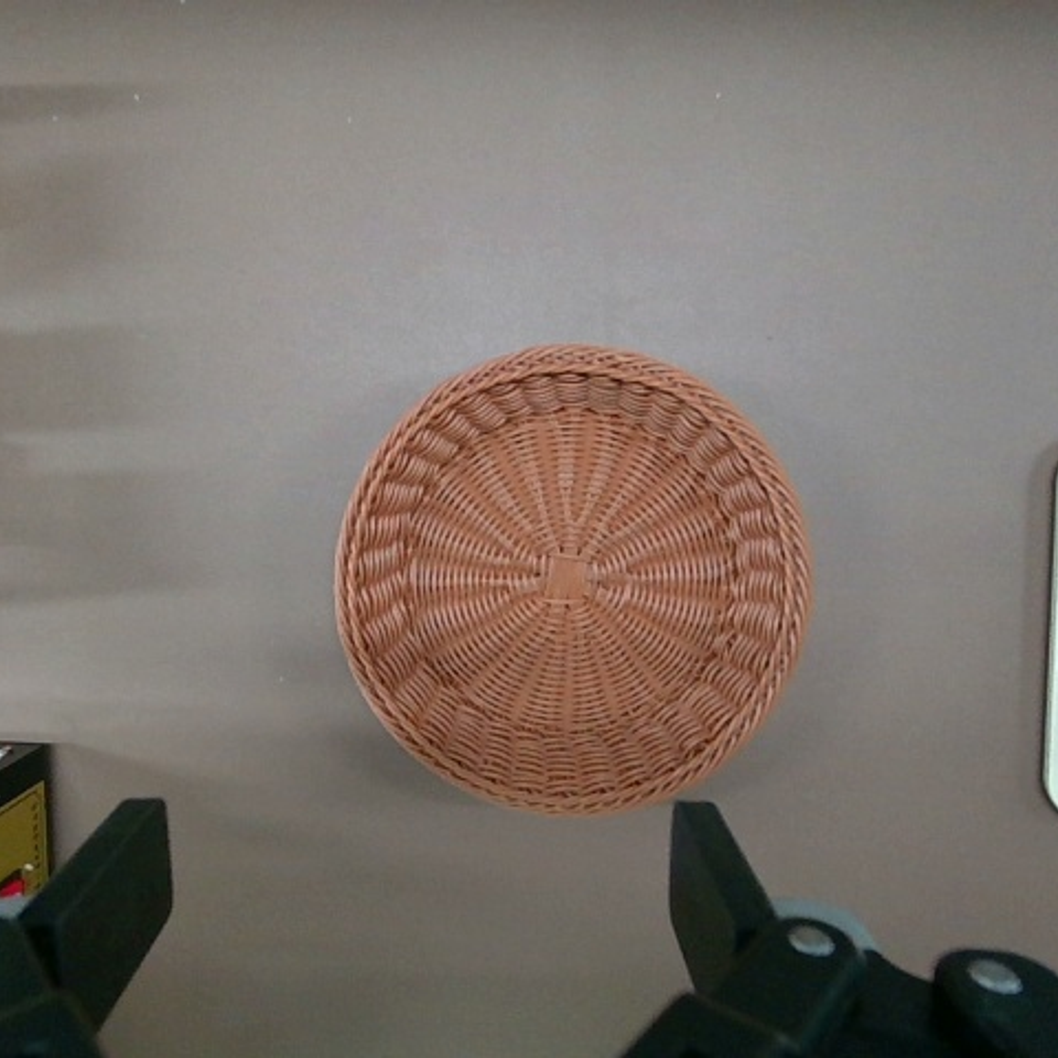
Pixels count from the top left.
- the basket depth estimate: 57.2 cm
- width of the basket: 29.0 cm
